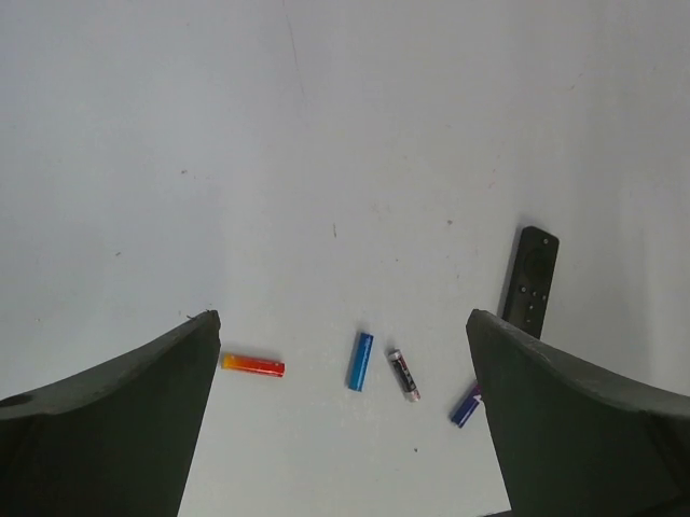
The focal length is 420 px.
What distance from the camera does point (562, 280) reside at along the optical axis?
402mm

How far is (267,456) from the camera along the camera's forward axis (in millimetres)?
293

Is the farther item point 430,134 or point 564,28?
point 564,28

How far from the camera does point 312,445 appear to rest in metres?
0.304

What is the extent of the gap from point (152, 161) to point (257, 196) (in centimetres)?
7.4

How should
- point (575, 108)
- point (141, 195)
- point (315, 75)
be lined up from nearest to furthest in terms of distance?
point (141, 195)
point (315, 75)
point (575, 108)

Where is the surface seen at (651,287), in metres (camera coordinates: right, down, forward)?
(0.322, 0.027, 0.443)

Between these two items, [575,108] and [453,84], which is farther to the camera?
[575,108]

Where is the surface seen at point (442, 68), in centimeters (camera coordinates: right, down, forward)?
(8.5, -17.5, 37.9)

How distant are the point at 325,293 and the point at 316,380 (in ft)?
0.212

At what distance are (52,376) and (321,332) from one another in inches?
6.80

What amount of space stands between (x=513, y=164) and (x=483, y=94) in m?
0.071

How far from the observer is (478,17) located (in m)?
0.398

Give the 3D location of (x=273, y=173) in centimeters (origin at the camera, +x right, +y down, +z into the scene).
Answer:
(-5.6, -6.6, 31.5)

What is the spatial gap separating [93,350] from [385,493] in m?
0.232

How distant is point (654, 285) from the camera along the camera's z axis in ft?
1.459

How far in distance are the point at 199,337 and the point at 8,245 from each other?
20.4 cm

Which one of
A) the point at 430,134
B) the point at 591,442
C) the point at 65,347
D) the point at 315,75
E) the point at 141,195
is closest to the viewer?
the point at 591,442

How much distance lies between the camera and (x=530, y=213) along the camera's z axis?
39.8 centimetres

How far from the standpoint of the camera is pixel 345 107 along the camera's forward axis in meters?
0.341

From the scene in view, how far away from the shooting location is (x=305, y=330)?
1.021 feet

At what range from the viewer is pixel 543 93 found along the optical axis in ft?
1.373

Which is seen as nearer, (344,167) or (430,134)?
(344,167)
